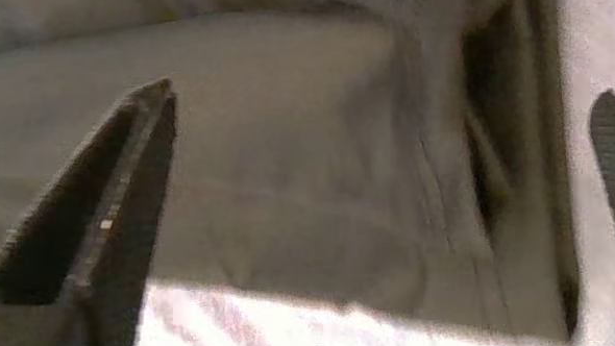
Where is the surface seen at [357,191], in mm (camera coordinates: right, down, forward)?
(14, 5, 192)

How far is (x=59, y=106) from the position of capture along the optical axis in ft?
0.797

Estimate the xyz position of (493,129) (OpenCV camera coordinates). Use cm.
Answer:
(4.6, -1.1, 16.3)

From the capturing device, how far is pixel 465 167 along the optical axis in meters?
0.153

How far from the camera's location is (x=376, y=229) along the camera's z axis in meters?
0.194

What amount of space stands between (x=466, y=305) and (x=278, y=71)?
0.282ft

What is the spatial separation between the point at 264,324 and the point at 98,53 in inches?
4.73

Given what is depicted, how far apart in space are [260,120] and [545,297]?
0.096m

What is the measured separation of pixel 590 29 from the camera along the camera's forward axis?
16.0cm

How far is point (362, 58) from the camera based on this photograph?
0.183m

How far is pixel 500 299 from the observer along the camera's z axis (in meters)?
0.180

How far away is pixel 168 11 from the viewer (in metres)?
0.218

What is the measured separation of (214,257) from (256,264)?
0.061 feet

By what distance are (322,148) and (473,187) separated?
0.053 metres

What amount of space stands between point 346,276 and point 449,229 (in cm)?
5.4

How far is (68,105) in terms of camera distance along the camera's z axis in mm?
241

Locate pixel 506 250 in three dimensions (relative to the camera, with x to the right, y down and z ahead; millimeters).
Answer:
(51, 20, 172)

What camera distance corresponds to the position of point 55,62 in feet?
0.777
